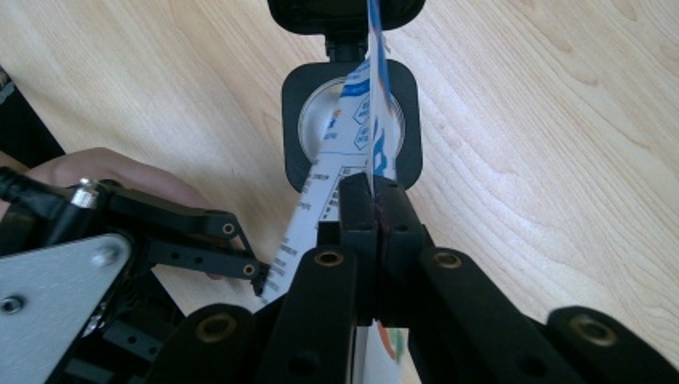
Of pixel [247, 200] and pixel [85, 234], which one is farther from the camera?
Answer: pixel [247, 200]
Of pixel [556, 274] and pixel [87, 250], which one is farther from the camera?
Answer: pixel [556, 274]
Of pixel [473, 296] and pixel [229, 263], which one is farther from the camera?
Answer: pixel [229, 263]
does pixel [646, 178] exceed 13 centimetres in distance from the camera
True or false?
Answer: true
